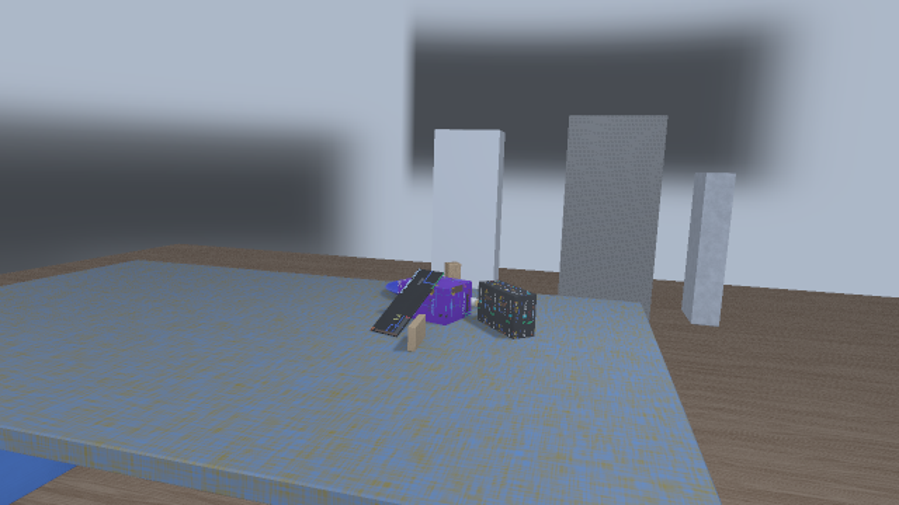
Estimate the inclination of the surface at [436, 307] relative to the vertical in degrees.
0 degrees.
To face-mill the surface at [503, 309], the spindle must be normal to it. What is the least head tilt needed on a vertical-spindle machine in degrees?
90 degrees.
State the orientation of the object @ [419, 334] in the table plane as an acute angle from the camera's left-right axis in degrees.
81 degrees.
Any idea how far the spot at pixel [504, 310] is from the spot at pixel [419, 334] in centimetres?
17.0 cm.
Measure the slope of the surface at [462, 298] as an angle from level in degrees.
90 degrees.
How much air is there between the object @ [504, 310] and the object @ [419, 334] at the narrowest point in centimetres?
13.9 cm.
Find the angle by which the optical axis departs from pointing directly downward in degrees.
81 degrees.
